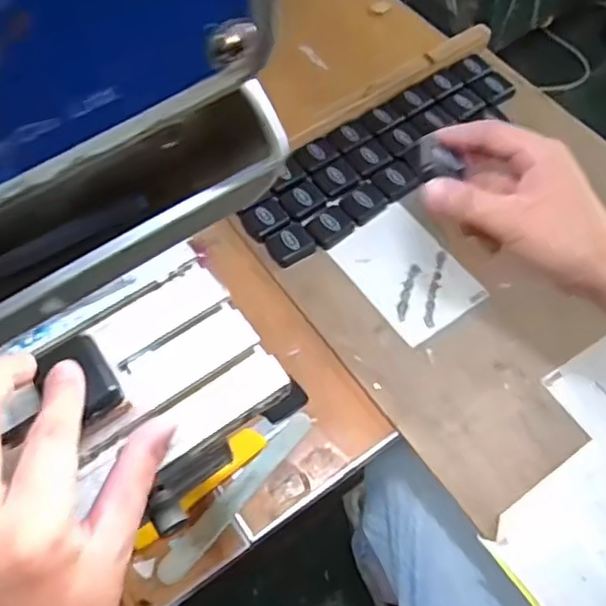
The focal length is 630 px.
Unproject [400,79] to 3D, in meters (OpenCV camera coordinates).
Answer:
(0.112, -0.256, 0.716)

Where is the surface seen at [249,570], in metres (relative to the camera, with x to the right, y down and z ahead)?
(-0.093, 0.461, 1.089)

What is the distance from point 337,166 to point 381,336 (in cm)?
20.2

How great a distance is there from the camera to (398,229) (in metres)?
0.651

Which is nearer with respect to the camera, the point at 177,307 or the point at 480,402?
the point at 177,307

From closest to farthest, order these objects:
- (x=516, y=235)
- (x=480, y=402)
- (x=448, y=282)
1. (x=516, y=235)
2. (x=480, y=402)
3. (x=448, y=282)

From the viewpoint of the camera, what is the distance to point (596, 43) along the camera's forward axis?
1.814 m

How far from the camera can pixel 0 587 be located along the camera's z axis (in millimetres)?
231

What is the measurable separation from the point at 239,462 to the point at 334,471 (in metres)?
0.083

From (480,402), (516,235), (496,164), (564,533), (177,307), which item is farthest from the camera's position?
(480,402)

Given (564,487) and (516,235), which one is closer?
(516,235)

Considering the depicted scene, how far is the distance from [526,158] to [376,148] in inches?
11.47

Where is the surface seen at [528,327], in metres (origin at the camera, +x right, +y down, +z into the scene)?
(0.212, 0.022, 0.601)

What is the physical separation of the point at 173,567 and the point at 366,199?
39.4 centimetres

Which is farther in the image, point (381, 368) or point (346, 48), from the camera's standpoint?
point (346, 48)

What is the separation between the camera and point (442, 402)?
57.0 cm

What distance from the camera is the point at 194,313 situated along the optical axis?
37.6 cm

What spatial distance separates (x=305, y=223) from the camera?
64.8cm

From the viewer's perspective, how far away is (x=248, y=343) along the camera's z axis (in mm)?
362

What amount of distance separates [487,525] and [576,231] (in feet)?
0.825

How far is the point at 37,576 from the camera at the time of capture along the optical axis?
0.238 metres

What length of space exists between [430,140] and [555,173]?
0.090m

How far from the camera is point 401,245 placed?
64.5 centimetres
